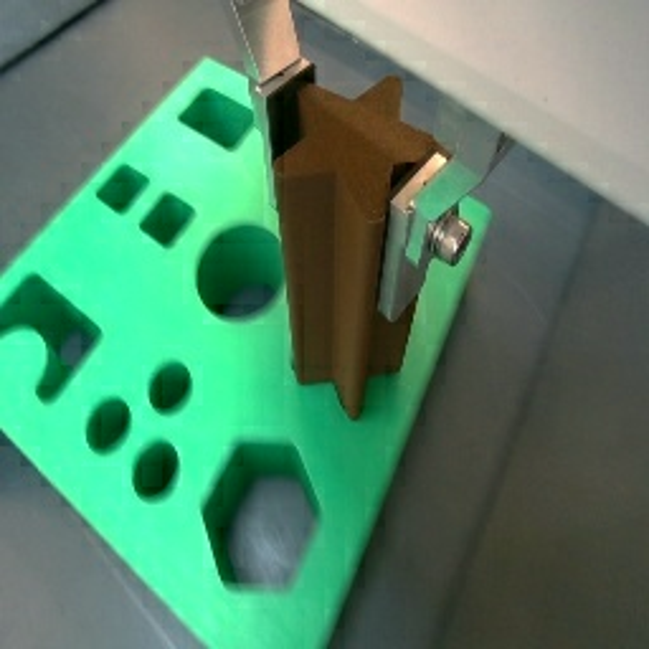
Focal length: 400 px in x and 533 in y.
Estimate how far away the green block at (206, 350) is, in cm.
21.7
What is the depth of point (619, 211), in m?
0.29
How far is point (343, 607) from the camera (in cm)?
20.7
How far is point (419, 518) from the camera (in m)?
0.23
